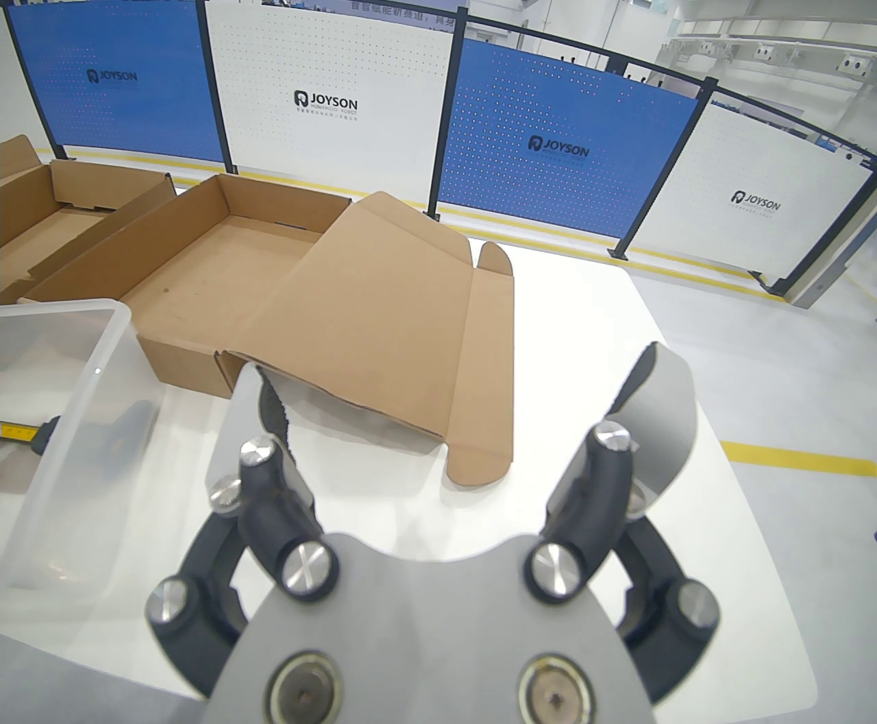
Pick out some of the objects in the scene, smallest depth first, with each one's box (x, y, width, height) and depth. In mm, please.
open cardboard box: [27, 175, 487, 310], 367 mm
white partition panel: [206, 2, 246, 201], 1998 mm
blue partition panel: [438, 40, 257, 197], 2030 mm
white partition panel: [632, 104, 237, 173], 2044 mm

